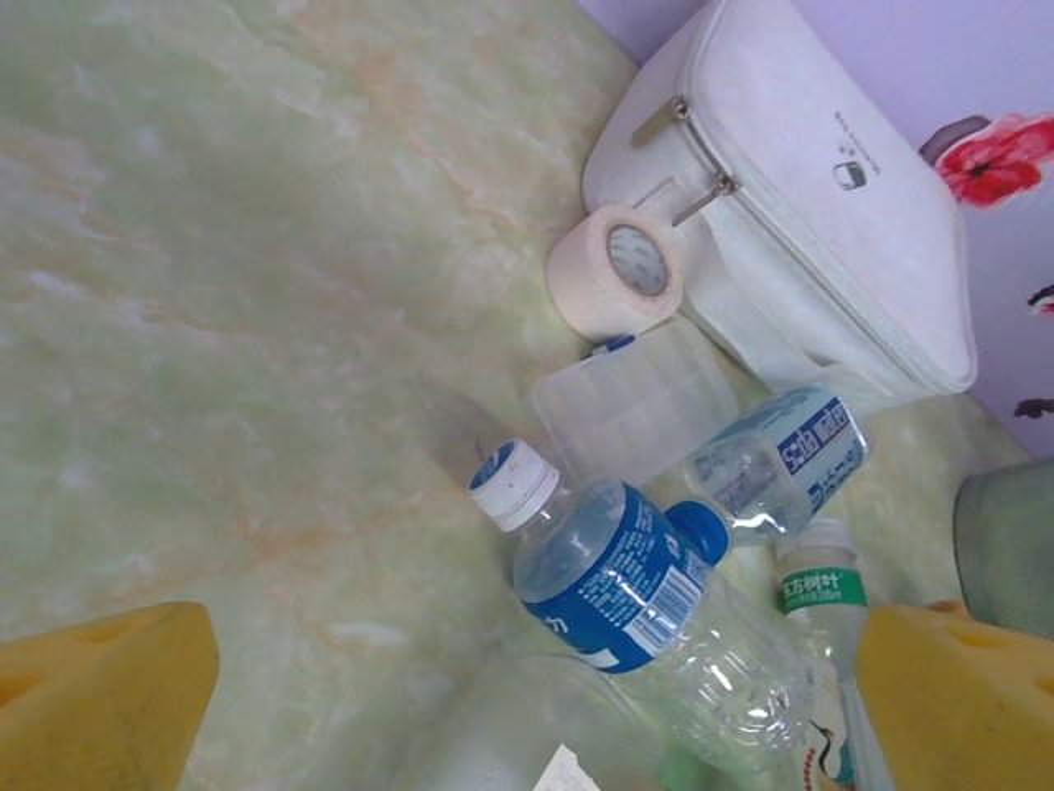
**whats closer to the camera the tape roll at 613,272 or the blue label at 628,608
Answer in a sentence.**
Between the tape roll at 613,272 and the blue label at 628,608, the one closer to the camera is the blue label.

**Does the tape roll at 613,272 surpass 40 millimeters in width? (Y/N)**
Y

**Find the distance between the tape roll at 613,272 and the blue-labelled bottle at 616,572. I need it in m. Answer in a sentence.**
Between the tape roll at 613,272 and the blue-labelled bottle at 616,572, the distance is 0.154 meters.

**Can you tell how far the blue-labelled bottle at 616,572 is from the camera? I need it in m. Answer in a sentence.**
In this image, the depth of the blue-labelled bottle at 616,572 is roughly 0.227 meters.

